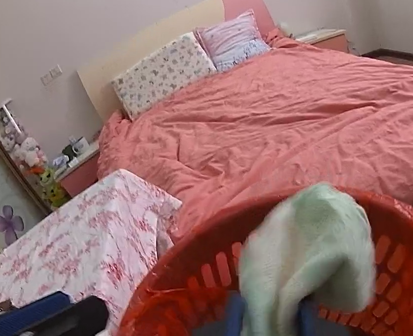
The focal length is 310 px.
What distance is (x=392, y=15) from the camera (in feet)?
7.082

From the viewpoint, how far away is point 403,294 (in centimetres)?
21.2

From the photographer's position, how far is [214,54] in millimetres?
2067

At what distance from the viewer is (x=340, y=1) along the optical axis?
232.5 centimetres

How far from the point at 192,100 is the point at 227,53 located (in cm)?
54.4

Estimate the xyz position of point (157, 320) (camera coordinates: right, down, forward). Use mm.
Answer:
(-47, 128, 241)

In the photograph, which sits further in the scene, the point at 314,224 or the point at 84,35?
the point at 84,35

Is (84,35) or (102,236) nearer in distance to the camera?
(102,236)

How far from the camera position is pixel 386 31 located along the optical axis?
2.330 metres

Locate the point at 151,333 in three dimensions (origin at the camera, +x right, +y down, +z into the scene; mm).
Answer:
(-52, 136, 232)

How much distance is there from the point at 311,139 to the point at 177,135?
2.277 ft

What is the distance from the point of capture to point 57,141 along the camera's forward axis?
2.254 meters

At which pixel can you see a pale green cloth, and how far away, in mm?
(305,268), 104 mm

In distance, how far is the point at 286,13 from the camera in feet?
7.510

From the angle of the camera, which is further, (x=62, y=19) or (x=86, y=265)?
(x=62, y=19)

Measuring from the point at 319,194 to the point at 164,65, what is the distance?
2.057 metres

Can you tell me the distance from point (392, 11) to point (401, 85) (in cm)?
194.6

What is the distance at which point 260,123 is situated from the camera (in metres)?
1.094
